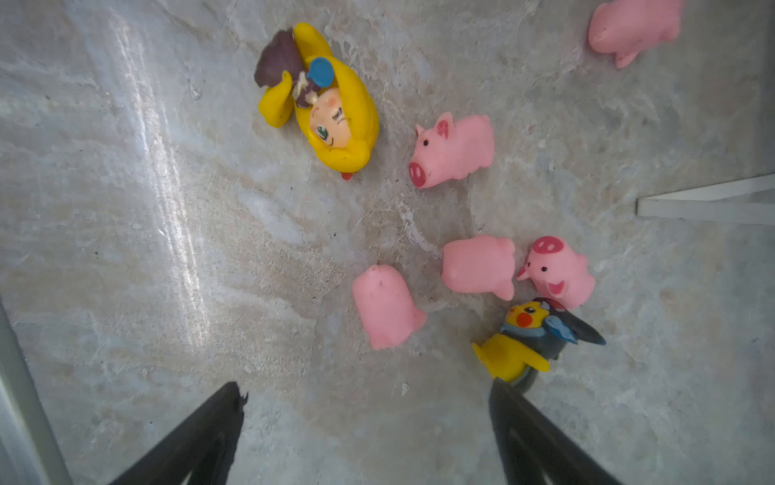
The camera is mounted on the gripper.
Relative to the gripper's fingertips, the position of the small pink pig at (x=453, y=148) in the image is higher.
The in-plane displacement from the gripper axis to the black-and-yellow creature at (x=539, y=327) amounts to 3.8 in right and 0.9 in down.
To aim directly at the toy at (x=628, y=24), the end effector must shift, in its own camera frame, up.
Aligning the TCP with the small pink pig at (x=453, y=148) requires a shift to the right.
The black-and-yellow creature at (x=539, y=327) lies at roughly 6.1 in from the camera.
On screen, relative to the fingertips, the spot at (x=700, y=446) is lower.
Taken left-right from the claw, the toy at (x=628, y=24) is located 5.7 in right.
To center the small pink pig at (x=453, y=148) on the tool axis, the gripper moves 1.5 in right and 2.6 in up.
